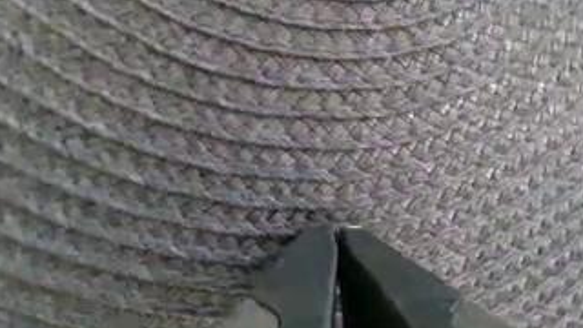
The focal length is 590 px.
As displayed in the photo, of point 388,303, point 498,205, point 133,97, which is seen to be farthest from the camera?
point 498,205

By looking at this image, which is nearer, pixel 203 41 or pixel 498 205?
pixel 203 41

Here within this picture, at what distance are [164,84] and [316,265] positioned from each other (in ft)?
0.135

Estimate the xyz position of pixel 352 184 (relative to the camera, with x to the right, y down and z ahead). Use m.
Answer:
(0.012, 0.004, 0.117)

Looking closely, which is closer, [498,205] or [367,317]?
[367,317]

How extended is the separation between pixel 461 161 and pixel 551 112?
0.027m

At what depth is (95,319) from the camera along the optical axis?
0.334ft

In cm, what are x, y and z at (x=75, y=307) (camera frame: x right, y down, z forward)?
(-3.7, 2.4, 10.1)

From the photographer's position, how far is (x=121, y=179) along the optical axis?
0.332 feet

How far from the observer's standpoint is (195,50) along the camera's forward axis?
0.337 ft

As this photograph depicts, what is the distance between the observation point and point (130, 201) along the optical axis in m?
0.102

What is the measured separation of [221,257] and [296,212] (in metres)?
0.016

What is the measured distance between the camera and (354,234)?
0.322 ft

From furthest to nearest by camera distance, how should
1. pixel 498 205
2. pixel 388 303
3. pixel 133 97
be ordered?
pixel 498 205 > pixel 133 97 > pixel 388 303

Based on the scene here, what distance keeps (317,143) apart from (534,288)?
6.6 centimetres

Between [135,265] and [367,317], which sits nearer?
[367,317]

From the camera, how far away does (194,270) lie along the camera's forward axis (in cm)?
10.8

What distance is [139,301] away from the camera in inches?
4.12

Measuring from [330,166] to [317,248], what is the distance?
0.089ft

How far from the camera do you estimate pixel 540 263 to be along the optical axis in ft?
0.452

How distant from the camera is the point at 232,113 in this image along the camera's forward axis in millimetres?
107

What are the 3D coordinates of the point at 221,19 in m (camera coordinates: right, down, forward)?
(-0.012, -0.025, 0.103)

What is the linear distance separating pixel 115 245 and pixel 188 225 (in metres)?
0.013
